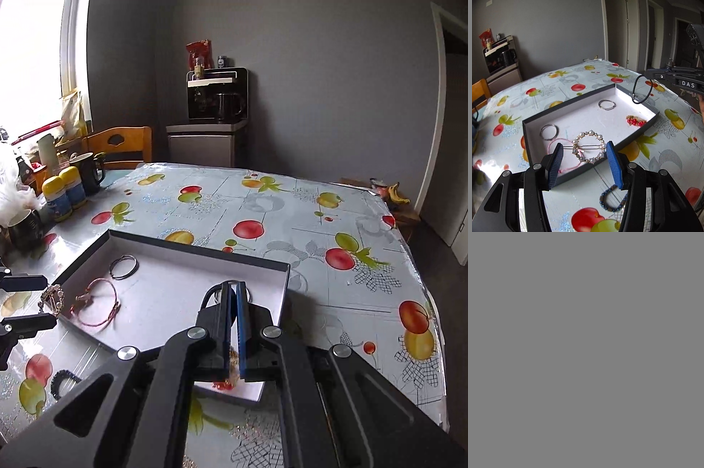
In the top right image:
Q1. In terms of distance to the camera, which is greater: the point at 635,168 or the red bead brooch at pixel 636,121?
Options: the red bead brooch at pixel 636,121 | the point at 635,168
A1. the red bead brooch at pixel 636,121

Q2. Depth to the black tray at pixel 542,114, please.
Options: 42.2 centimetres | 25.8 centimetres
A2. 25.8 centimetres

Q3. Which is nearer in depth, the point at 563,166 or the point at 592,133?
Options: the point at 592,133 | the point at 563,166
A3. the point at 592,133

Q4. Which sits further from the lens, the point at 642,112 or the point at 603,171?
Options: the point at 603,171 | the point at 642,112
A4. the point at 642,112

